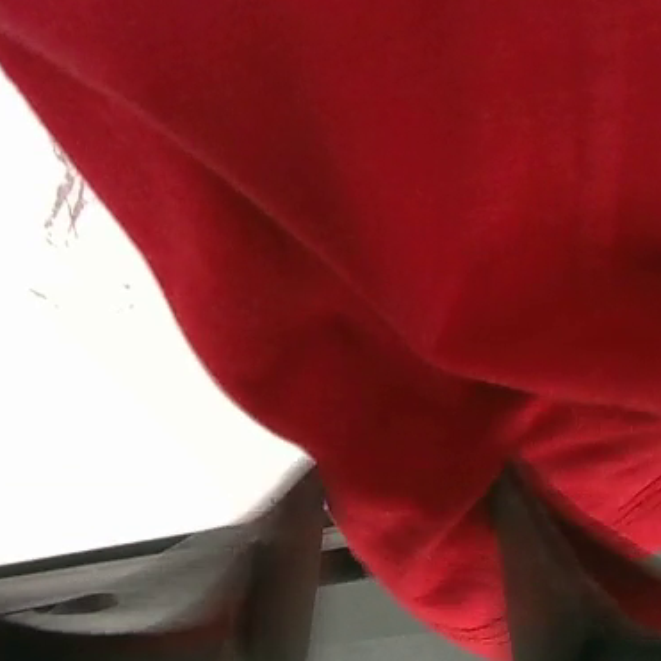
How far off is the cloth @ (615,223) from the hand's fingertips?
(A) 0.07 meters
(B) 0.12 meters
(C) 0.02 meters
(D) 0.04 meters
A

